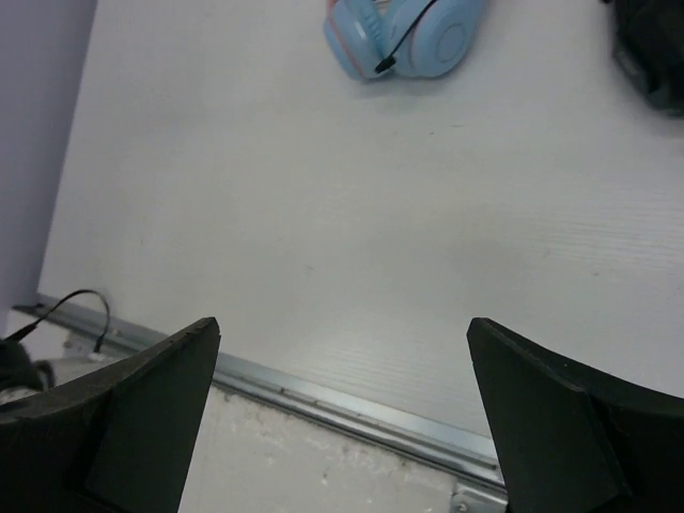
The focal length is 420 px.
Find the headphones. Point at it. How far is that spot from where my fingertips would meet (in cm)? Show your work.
Where the fingertips would meet: at (341, 325), depth ~ 14.9 cm
Headphones: at (421, 37), depth ~ 35.3 cm
Forward = object depth - fingertip depth = 35.3 - 14.9 = 20.4 cm
Right of the fingertips ~ 6.5 cm
Down from the fingertips ~ -21.1 cm
Distance = sqrt(forward**2 + right**2 + down**2) = sqrt(20.4**2 + 6.5**2 + (-21.1)**2) = 30.1 cm
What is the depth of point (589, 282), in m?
0.328
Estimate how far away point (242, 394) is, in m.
0.474
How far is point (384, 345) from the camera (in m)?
0.404
